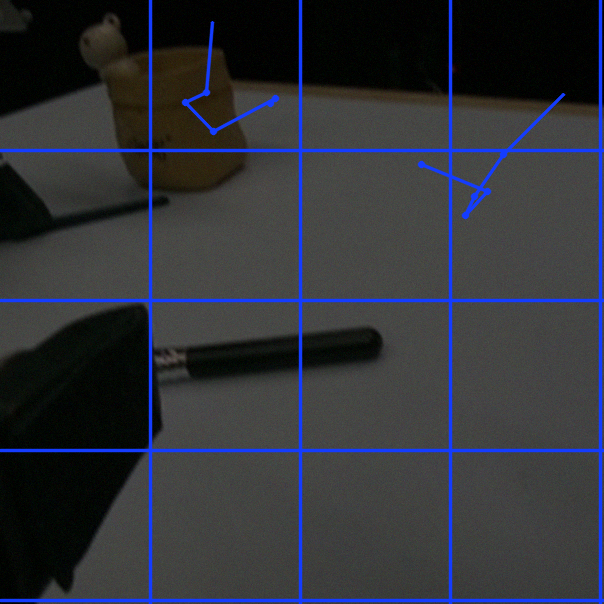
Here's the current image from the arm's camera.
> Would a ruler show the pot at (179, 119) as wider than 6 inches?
no
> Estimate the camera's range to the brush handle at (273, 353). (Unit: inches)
8.1
